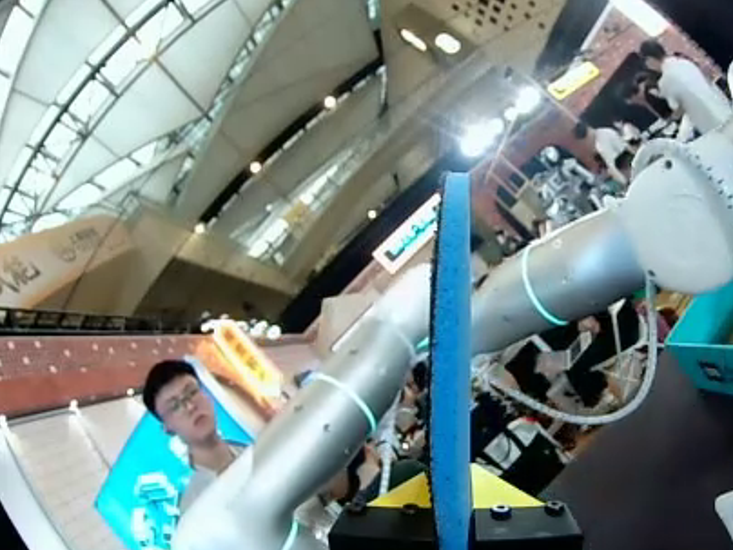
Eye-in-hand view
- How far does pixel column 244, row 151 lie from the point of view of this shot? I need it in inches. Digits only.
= 226.4
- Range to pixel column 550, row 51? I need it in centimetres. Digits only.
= 516.3
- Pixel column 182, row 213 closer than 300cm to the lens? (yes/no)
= No.
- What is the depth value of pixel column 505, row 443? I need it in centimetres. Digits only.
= 125.4
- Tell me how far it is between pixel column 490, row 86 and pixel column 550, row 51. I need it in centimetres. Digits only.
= 124.0
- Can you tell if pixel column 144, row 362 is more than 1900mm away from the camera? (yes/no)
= Yes.
